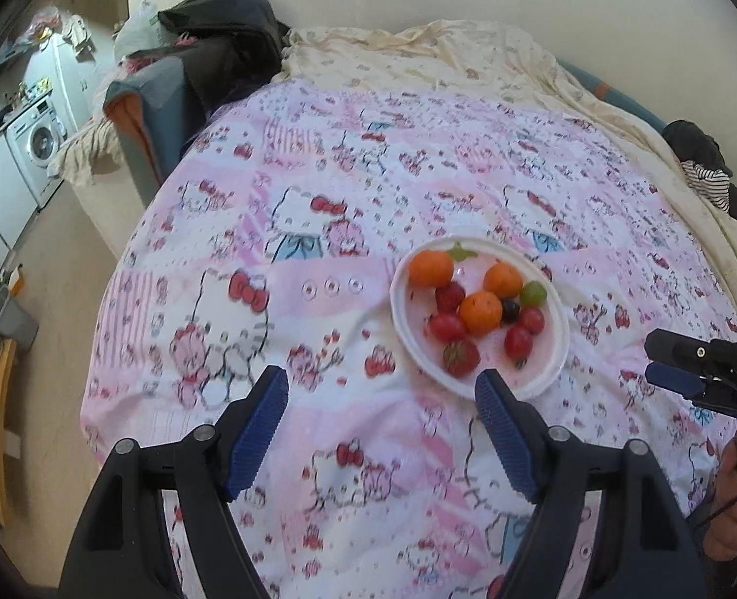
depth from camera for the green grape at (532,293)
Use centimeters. 29.6
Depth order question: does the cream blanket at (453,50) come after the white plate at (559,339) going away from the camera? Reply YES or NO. YES.
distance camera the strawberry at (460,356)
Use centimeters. 24.5
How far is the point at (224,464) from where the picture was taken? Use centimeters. 6.4
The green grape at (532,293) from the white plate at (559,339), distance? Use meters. 0.059
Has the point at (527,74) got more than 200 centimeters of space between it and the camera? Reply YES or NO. NO.
